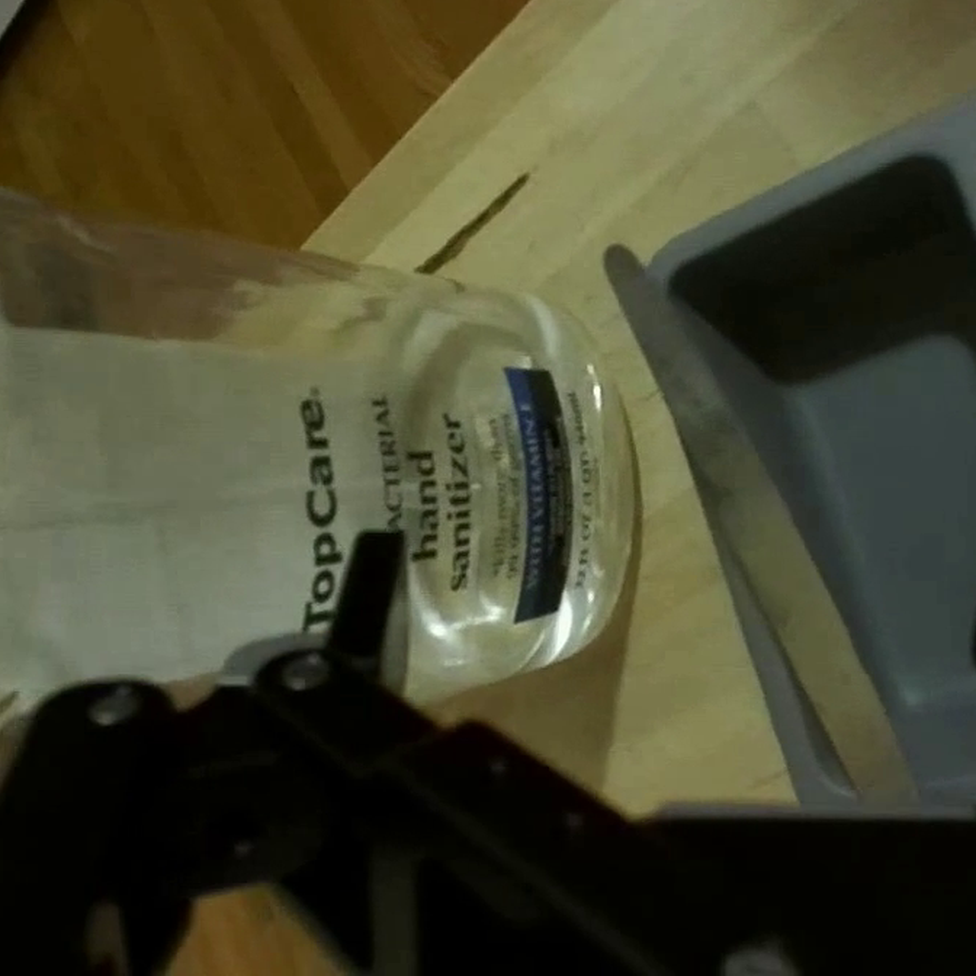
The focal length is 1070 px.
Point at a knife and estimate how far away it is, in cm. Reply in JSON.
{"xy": [741, 498], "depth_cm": 21.7}
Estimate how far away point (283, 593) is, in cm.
17.1
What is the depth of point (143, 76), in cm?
177.2
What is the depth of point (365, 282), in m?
0.211
